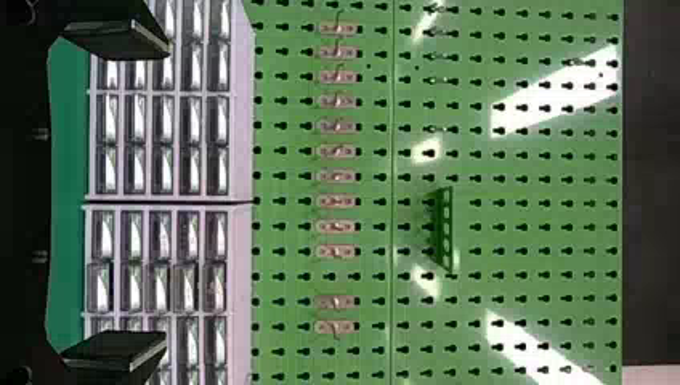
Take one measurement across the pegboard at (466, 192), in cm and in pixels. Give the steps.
Actual span ≈ 76.4 cm
Opposite edges: (255, 192), (621, 192)
Span in the image = 621 − 255 = 366 px
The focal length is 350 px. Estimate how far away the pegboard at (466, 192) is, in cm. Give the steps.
Depth = focal length × actual span / span in the image = 350 × 76.4 / 366 = 73.1 cm
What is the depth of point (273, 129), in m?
0.687
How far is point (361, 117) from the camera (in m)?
0.697
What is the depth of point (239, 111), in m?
0.575
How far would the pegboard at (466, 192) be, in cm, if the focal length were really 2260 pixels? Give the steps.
Depth = focal length × actual span / span in the image = 2260 × 76.4 / 366 = 471.8 cm
